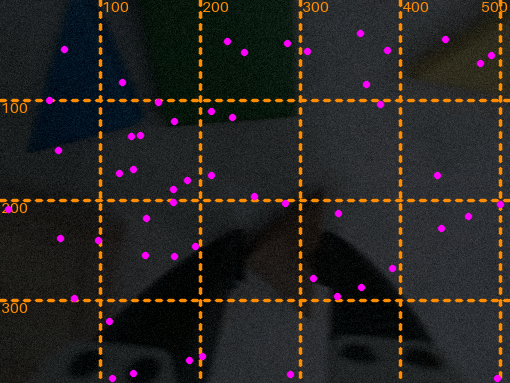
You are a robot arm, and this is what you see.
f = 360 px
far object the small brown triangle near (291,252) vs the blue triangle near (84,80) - The small brown triangle
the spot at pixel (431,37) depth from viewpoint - 9.3 centimeters
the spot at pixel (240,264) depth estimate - 11.8 centimeters
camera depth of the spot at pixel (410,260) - 12.7 centimeters
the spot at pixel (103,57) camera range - 9.0 centimeters
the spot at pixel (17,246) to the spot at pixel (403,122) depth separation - 2.4 centimeters
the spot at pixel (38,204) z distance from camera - 11.2 centimeters
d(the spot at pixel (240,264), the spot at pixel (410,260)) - 6.0 centimeters
